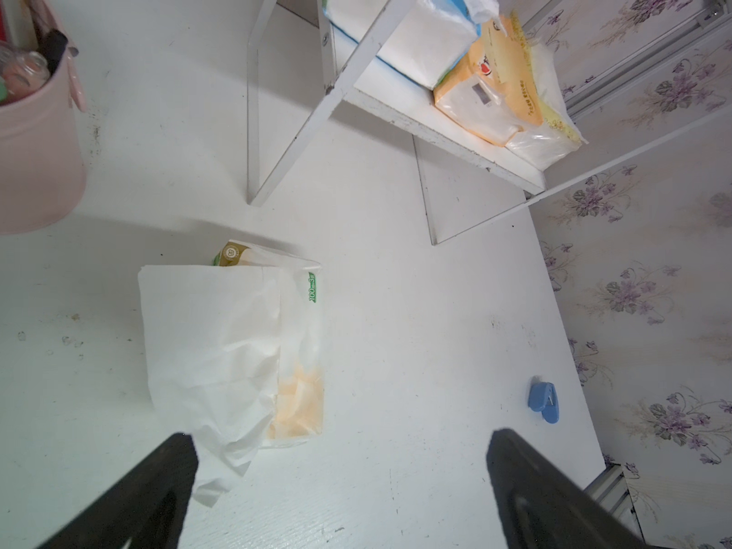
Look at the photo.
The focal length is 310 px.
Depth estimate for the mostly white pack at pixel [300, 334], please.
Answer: 250 millimeters
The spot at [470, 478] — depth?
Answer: 398 millimeters
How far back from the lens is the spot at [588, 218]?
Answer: 753 millimeters
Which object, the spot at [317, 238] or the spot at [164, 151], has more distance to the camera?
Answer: The spot at [317, 238]
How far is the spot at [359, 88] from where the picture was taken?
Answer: 195 millimeters
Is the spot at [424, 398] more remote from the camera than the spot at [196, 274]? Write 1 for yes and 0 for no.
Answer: 1
